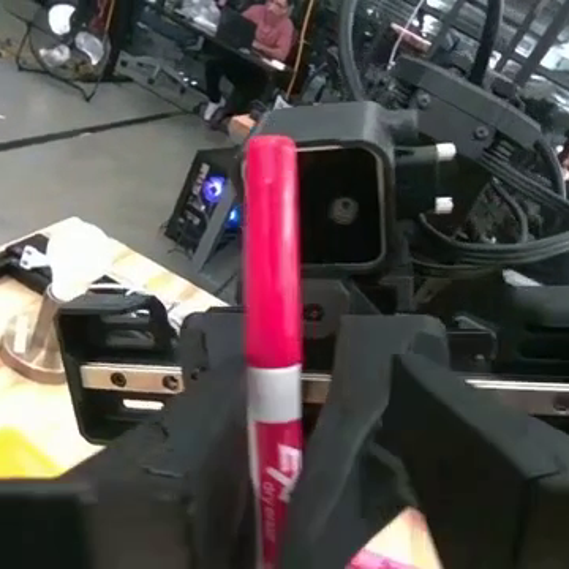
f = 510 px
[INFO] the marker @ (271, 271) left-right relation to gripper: Left
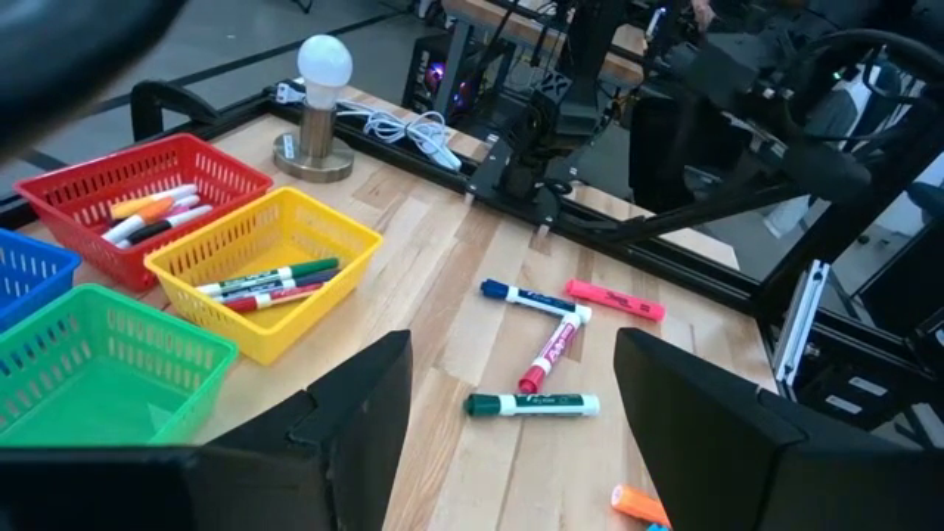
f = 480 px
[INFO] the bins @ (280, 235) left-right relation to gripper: Left
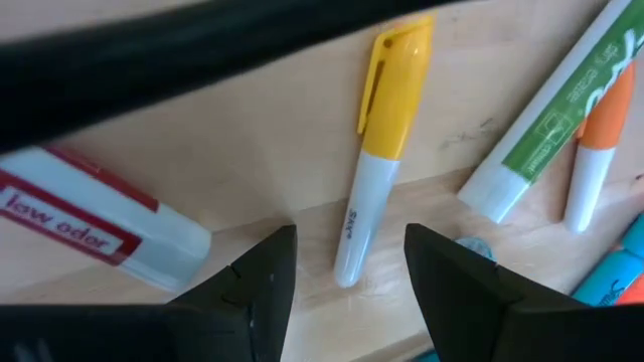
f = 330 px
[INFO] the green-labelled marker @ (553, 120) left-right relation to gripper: Right
